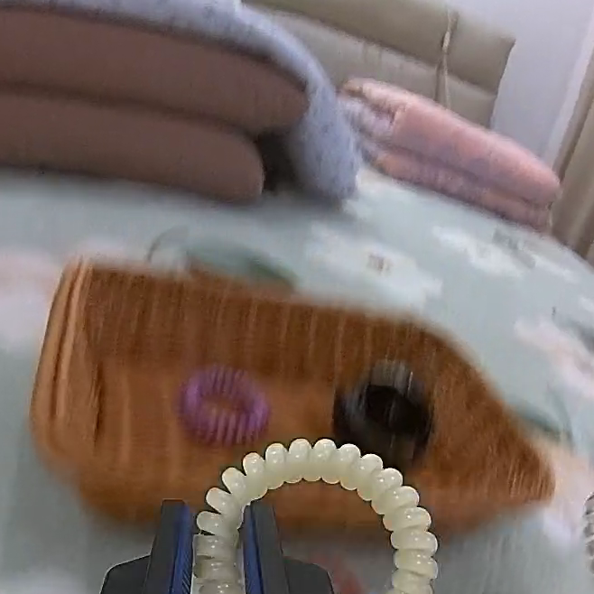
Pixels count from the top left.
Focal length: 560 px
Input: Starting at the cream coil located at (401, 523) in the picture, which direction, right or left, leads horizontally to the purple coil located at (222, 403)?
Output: left
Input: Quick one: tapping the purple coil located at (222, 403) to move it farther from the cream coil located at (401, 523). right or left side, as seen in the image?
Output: right
